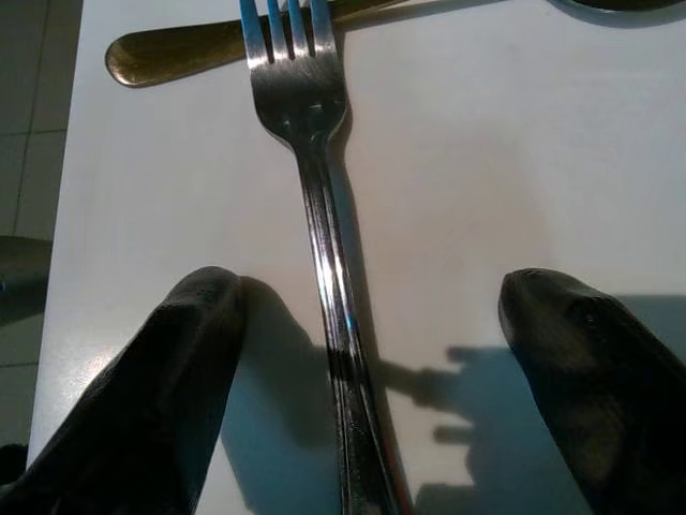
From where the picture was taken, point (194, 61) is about 12.1 centimetres away.
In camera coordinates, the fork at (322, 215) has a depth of 10.3 centimetres.
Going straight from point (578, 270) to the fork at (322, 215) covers 6.4 centimetres.
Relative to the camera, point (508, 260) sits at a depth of 10.8 centimetres.
